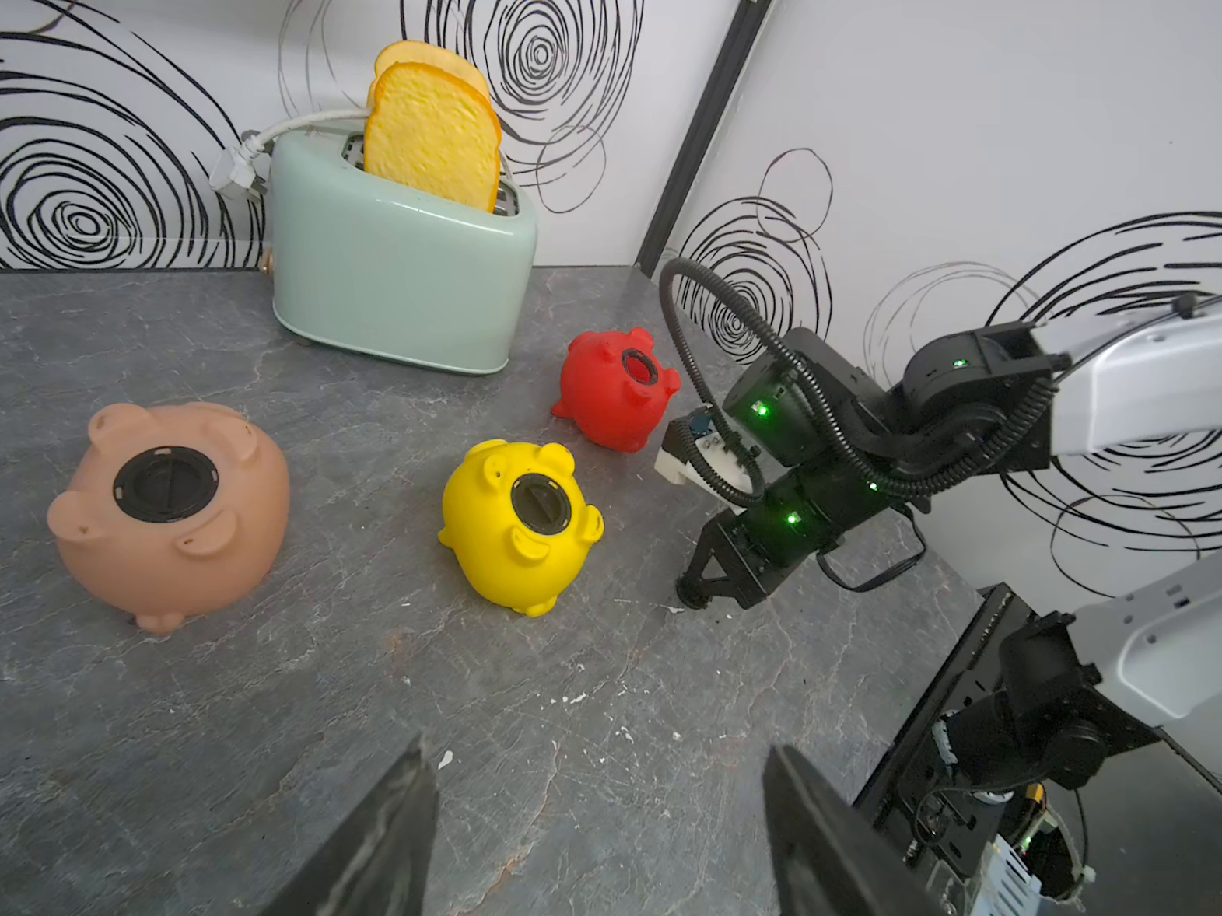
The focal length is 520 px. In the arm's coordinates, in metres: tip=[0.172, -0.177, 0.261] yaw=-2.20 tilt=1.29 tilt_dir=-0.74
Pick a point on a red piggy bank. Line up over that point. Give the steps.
Red piggy bank: pixel (614, 383)
Spot straight below the gripper: below the picture
Offset right in the picture ≈ 0.086 m
Offset up in the picture ≈ 0.385 m
Picture right, in the arm's axes = (cos(yaw), sin(yaw)) = (cos(-2.20), sin(-2.20)) = (-0.589, -0.808)
Picture up, in the arm's axes = (-sin(yaw), cos(yaw)) = (0.808, -0.589)
Move = offset right × picture right + offset up × picture up = 0.086 × (-0.589, -0.808) + 0.385 × (0.808, -0.589) = (0.260, -0.296) m
New position = tip + move = (0.172, -0.177) + (0.260, -0.296) = (0.432, -0.473) m
Length of the move = √(0.260² + (-0.296)²) = 0.394 m
Lined up before the move (within 0.02 m)? 0.394 ≥ 0.02, so no
